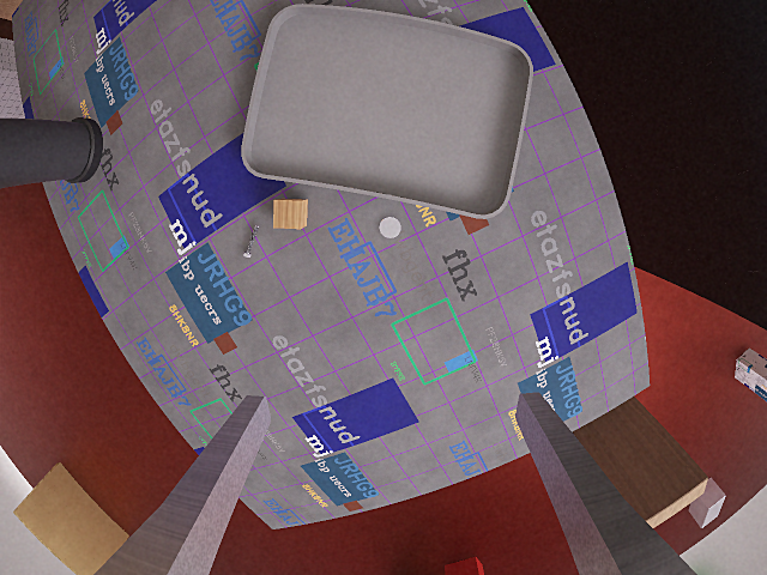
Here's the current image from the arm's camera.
Camera frame question: should the TCP go up or down to point at the coin? Reply in plain English.
=> Up, toward the coin.
To line the hand up with the tray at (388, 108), how far left or right, and how far up or down in inches? Roughly is fine. Reply in plain English.
=> 0 inches left and 6 inches up, then it's aligned.
Is the bolt inside 5.8 inches of the manipulator's finger tips?
=> no
How far across, left or right, is the block from the jaws in inches? Roughly is fine. Reply in plain English.
=> For the block: 4 inches left.
Is the surface at (340, 387) leftward or rightward of the gripper? Reply in plain English.
=> For the surface at (340, 387), it's left.
